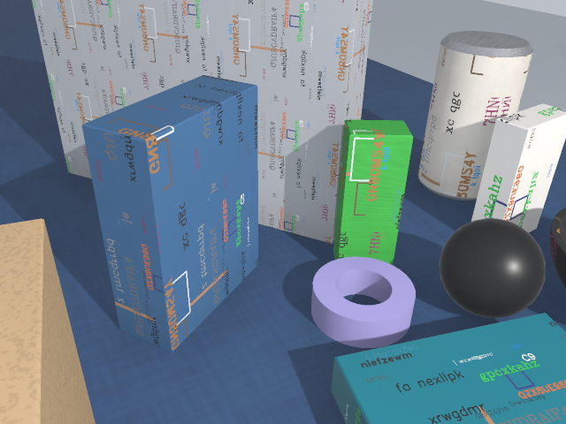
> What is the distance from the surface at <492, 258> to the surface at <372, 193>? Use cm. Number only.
8
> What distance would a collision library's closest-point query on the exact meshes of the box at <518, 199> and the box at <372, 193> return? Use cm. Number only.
7
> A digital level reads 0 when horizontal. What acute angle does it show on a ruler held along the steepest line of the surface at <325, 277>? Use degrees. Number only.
0
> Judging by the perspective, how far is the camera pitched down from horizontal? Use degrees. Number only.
31
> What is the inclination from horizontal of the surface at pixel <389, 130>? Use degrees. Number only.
0
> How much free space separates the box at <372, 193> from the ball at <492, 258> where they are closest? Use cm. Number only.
3
